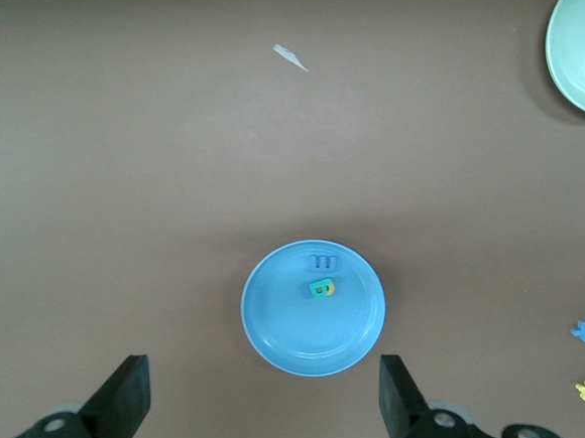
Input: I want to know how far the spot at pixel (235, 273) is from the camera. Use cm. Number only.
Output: 56.0
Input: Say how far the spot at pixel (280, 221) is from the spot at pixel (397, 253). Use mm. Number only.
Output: 171
